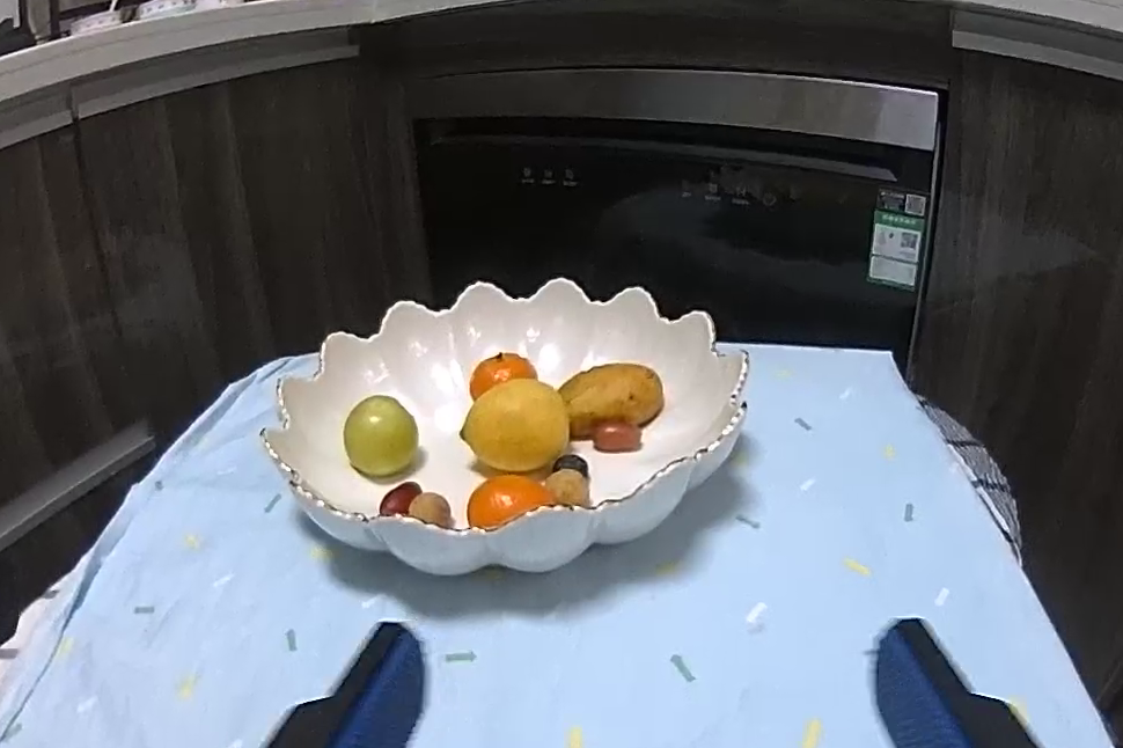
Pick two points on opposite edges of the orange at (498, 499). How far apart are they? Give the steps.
True span ≈ 4.1 cm
Opposite edges: (466, 513), (541, 483)
Span in pixels = √((541 - 466)² + (513 - 483)²) = 81 px
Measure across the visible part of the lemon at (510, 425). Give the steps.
True span ≈ 6.2 cm
Opposite edges: (463, 424), (569, 427)
Span in pixels = √((569 - 463)² + (427 - 424)²) = 106 px
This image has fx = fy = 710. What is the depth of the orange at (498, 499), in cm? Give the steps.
Depth = focal length · true span / span in pixels = 710 · 4.1 / 81 = 35.9 cm
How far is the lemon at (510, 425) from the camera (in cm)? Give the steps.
Depth = focal length · true span / span in pixels = 710 · 6.2 / 106 = 41.5 cm
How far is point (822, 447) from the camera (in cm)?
45.7
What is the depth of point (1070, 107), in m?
0.442
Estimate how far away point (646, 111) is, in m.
0.624
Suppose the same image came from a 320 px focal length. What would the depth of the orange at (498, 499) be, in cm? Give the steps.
Depth = focal length · true span / span in pixels = 320 · 4.1 / 81 = 16.2 cm
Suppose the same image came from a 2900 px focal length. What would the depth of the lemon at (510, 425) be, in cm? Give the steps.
Depth = focal length · true span / span in pixels = 2900 · 6.2 / 106 = 169.6 cm
